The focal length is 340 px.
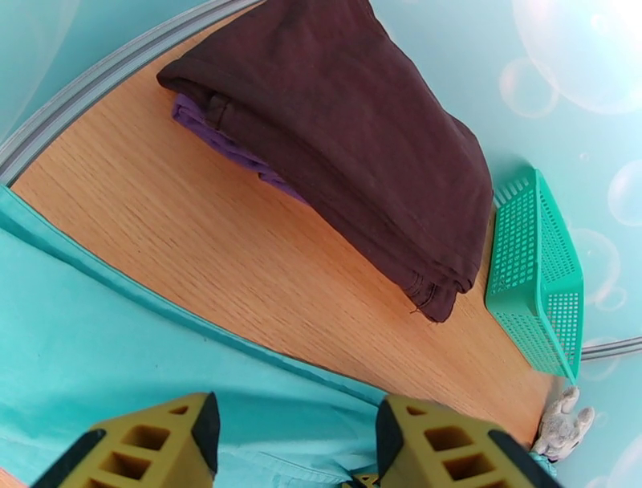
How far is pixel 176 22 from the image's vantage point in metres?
0.316

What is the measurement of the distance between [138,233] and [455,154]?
30.8 centimetres

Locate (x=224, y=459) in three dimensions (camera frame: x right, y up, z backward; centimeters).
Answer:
(-5.6, -15.6, -20.6)

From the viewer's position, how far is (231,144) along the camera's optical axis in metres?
0.251

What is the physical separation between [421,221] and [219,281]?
17.9 cm

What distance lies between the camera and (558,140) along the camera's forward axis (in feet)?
1.302

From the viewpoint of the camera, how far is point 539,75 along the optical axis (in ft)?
1.120

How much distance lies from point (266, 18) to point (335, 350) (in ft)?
1.038

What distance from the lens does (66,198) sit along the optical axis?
191 millimetres

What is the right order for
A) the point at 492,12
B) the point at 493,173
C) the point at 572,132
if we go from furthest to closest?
the point at 493,173
the point at 572,132
the point at 492,12

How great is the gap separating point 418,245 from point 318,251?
88 millimetres

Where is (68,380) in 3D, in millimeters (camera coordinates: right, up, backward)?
(-149, -86, -163)

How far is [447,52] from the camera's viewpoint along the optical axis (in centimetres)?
40.3

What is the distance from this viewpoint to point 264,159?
0.237 metres

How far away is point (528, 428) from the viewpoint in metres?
0.474

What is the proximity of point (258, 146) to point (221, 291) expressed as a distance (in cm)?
10.8

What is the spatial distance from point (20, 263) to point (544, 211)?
69.6 centimetres

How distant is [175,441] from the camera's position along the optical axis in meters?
0.062

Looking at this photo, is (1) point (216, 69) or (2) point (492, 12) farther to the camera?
(2) point (492, 12)

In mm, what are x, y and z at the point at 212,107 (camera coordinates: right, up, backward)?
(-63, 99, -222)

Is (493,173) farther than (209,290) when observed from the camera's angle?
Yes

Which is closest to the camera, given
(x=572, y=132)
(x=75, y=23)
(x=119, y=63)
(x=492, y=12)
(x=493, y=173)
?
(x=75, y=23)

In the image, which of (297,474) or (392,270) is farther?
(392,270)
